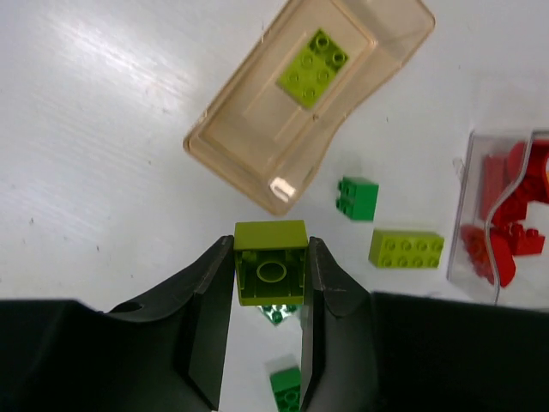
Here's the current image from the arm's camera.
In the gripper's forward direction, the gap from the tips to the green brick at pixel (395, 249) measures 3 inches.
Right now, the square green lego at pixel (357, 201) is 6 inches from the gripper tips.
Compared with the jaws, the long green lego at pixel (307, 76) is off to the right.
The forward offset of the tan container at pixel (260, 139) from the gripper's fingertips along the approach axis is 5 inches.
